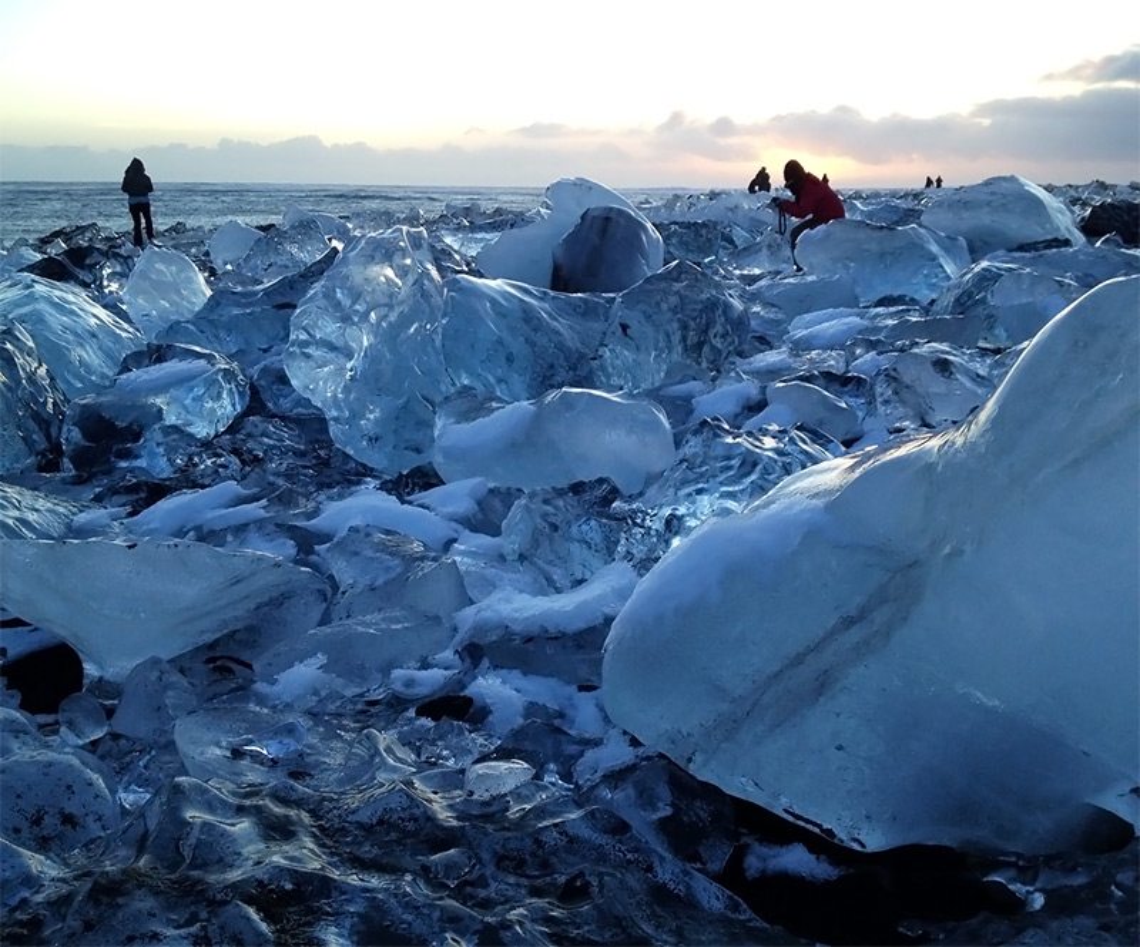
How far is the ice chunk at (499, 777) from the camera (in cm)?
128.2
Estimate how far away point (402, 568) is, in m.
1.822
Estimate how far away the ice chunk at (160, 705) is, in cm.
152.6
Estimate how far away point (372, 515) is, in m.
2.215
